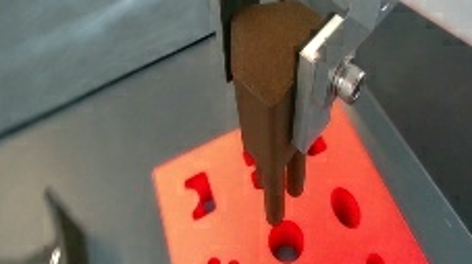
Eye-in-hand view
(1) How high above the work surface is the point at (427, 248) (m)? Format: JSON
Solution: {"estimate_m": 0.000}
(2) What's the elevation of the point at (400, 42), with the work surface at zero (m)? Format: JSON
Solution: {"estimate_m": 0.078}
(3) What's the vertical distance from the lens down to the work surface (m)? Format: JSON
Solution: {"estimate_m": 0.351}
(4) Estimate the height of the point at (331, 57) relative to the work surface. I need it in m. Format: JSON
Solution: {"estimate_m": 0.271}
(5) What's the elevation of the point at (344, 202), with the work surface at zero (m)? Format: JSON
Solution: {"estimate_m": 0.033}
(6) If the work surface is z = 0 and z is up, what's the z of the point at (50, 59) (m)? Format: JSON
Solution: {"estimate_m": 0.039}
